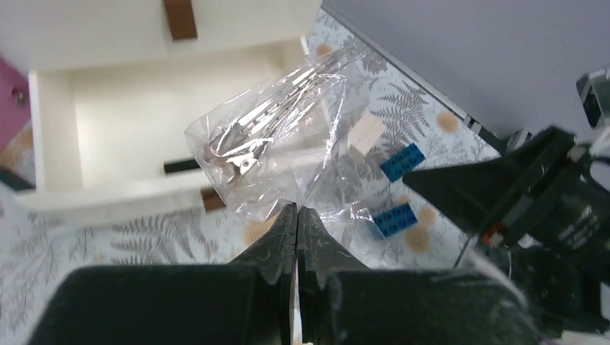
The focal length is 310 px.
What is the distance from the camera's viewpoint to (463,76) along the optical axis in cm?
56.1

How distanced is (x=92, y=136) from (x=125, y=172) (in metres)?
0.05

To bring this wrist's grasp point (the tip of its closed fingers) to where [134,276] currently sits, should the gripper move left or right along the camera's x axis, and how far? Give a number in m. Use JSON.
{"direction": "left", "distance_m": 0.016}

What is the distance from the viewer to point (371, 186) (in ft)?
1.48

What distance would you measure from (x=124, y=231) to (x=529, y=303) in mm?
445

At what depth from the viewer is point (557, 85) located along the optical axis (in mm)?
480

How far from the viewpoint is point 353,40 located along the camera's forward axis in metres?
0.54

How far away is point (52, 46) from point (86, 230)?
8.28 inches

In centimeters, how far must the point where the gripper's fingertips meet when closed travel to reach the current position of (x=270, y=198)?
1.7

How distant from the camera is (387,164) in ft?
1.47

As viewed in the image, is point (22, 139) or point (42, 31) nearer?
point (42, 31)

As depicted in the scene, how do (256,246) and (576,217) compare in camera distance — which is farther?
(576,217)

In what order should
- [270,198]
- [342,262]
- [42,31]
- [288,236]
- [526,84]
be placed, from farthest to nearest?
[526,84], [42,31], [270,198], [288,236], [342,262]

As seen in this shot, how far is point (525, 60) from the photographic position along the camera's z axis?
48.3 cm

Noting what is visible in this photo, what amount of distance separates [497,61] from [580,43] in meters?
0.10

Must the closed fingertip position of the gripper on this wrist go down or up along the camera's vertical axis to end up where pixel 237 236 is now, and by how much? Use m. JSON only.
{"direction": "down", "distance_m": 0.056}

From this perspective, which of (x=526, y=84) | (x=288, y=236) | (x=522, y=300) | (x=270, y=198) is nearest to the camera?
(x=288, y=236)

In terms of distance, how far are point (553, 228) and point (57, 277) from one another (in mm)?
467

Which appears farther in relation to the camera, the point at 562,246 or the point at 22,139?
the point at 22,139

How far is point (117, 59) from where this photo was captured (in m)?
0.26

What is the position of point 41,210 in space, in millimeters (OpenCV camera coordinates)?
(-189, 24, 218)

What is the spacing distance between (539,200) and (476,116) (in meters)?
0.43

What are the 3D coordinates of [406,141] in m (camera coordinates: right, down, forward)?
(0.160, -0.054, 0.493)

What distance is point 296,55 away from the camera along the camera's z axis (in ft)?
1.10

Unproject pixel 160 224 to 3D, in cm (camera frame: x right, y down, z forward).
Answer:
(-17.5, 5.9, 37.0)

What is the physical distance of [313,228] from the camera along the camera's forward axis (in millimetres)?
109

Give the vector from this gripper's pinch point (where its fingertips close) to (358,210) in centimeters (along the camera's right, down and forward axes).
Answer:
(7.5, 3.0, 28.4)
